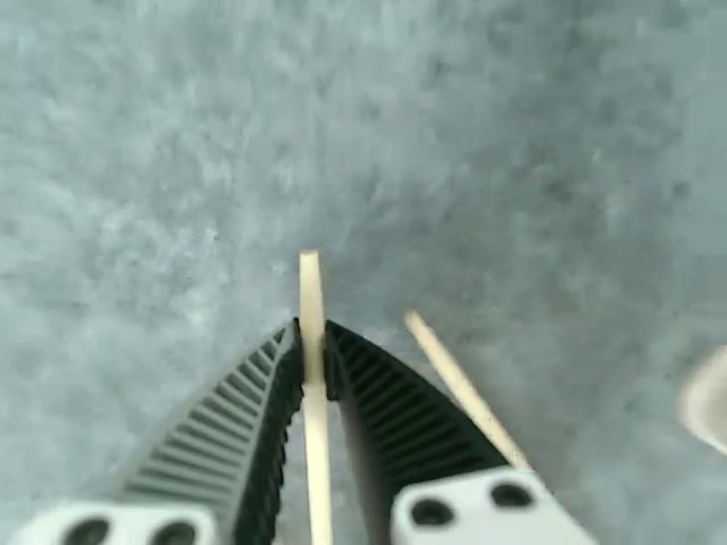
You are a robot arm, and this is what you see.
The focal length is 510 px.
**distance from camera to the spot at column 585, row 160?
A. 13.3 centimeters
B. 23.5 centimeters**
A.

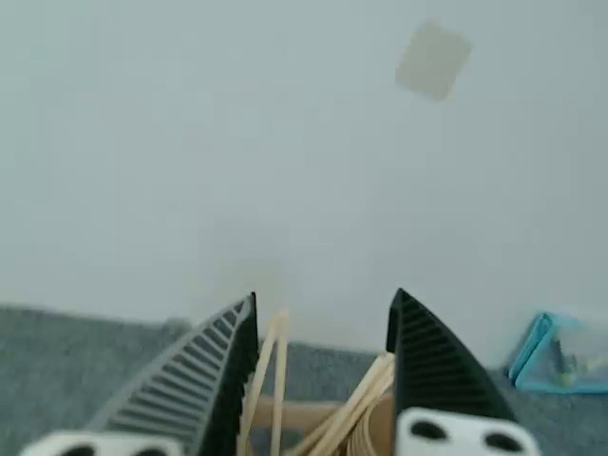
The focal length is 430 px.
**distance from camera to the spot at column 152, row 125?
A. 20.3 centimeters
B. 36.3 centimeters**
B.

